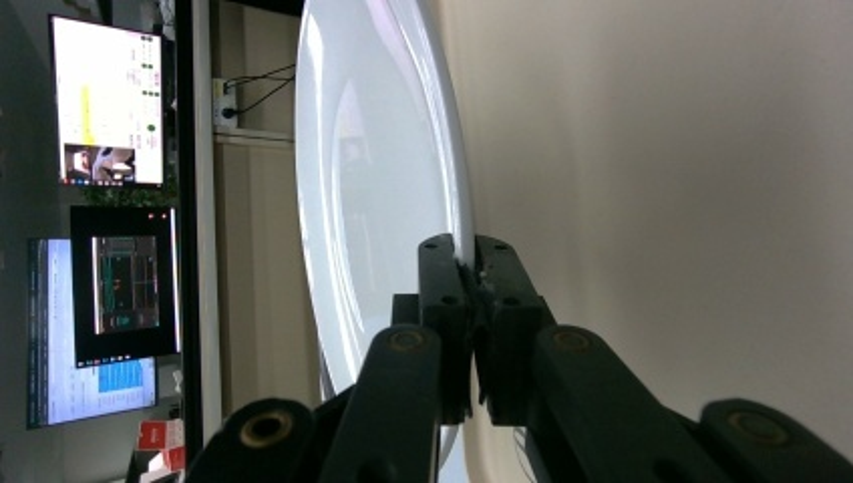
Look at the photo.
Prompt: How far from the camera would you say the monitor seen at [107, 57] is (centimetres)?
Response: 161.9

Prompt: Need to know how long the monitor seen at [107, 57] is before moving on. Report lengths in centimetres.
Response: 58.6

